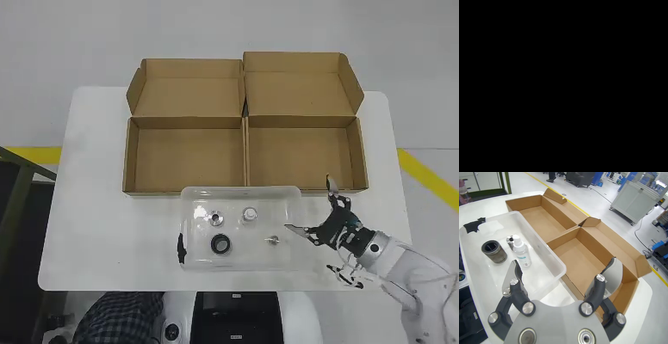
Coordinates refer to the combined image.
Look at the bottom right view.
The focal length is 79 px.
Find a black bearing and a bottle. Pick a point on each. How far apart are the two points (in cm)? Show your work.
Black bearing: at (493, 251), depth: about 22.7 cm
Bottle: at (521, 253), depth: about 21.4 cm
Gap in the image plane: about 9.1 cm
Depth gap = 22.7 - 21.4 = 1.3 cm
Total distance = sqrt(gap in the image plane^2 + depth gap^2) = sqrt(9.1^2 + 1.3^2) = 9.2 cm
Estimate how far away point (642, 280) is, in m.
0.353
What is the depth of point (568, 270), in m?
0.308
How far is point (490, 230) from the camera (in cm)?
27.7
